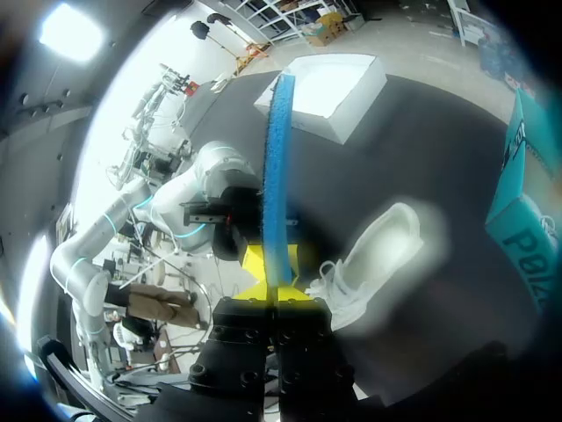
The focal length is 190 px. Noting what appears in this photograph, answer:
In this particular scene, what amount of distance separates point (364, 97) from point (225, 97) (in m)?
1.212

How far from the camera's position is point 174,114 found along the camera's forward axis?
128.69 inches

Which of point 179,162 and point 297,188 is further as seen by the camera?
point 179,162

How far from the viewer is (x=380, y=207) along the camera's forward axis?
0.334 meters

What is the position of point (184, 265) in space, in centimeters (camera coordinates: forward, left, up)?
(234.6, 128.7, -75.2)

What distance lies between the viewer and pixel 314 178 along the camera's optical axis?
1.515ft

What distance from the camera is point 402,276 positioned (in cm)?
26.7

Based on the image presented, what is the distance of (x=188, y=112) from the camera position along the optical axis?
214.9cm

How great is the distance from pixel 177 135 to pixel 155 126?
1.992ft

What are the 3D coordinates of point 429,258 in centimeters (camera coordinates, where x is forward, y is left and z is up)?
(24.1, -28.0, -8.1)

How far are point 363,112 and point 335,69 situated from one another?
0.159 m

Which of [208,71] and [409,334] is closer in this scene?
[409,334]

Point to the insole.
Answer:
[279, 168]

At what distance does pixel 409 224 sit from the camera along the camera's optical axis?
0.674 ft

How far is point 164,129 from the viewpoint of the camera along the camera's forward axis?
10.841ft

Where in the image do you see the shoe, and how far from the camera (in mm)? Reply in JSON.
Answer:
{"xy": [378, 255], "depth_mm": 264}

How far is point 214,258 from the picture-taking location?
6.338 ft

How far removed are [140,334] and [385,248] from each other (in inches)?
154.53

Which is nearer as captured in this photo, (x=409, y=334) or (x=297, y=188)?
(x=409, y=334)
